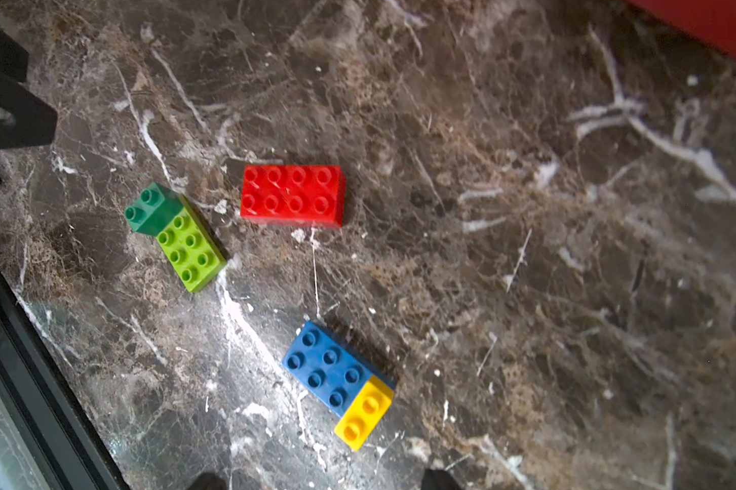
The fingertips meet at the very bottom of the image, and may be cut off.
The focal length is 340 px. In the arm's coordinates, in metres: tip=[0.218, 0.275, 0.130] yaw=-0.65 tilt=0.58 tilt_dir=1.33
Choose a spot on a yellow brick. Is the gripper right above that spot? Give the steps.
Yellow brick: at (373, 401)
Going straight down, the gripper lands at: (365, 413)
Gap right in the picture ≈ 0.003 m
Gap up in the picture ≈ 0.006 m
Picture right, in the arm's axes = (cos(yaw), sin(yaw)) = (cos(-0.65), sin(-0.65)) = (0.796, -0.605)
Picture up, in the arm's axes = (-sin(yaw), cos(yaw)) = (0.605, 0.796)
Move = gap right × picture right + gap up × picture up = 0.003 × (0.796, -0.605) + 0.006 × (0.605, 0.796) = (0.006, 0.003) m
Target = tip + move = (0.218, 0.275) + (0.006, 0.003) = (0.224, 0.278) m
Distance to move = √(0.006² + 0.003²) = 0.007 m
Lined up (within 0.02 m)? 0.007 < 0.02, so yes
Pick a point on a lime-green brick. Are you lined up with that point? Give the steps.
Lime-green brick: at (187, 244)
Going straight down, the gripper lands at: (365, 413)
Gap right in the picture ≈ -0.128 m
Gap up in the picture ≈ 0.092 m
Picture right, in the arm's axes = (cos(yaw), sin(yaw)) = (cos(-0.65), sin(-0.65)) = (0.796, -0.605)
Picture up, in the arm's axes = (-sin(yaw), cos(yaw)) = (0.605, 0.796)
Move = gap right × picture right + gap up × picture up = -0.128 × (0.796, -0.605) + 0.092 × (0.605, 0.796) = (-0.046, 0.151) m
Target = tip + move = (0.218, 0.275) + (-0.046, 0.151) = (0.172, 0.426) m
Distance to move = √((-0.046)² + 0.151²) = 0.158 m
Lined up (within 0.02 m)? 0.158 ≥ 0.02, so no
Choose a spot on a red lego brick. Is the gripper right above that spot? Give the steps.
Red lego brick: at (288, 194)
Going straight down, the gripper lands at: (365, 413)
Gap right in the picture ≈ -0.050 m
Gap up in the picture ≈ 0.117 m
Picture right, in the arm's axes = (cos(yaw), sin(yaw)) = (cos(-0.65), sin(-0.65)) = (0.796, -0.605)
Picture up, in the arm's axes = (-sin(yaw), cos(yaw)) = (0.605, 0.796)
Move = gap right × picture right + gap up × picture up = -0.050 × (0.796, -0.605) + 0.117 × (0.605, 0.796) = (0.031, 0.123) m
Target = tip + move = (0.218, 0.275) + (0.031, 0.123) = (0.249, 0.398) m
Distance to move = √(0.031² + 0.123²) = 0.127 m
Lined up (within 0.02 m)? 0.127 ≥ 0.02, so no
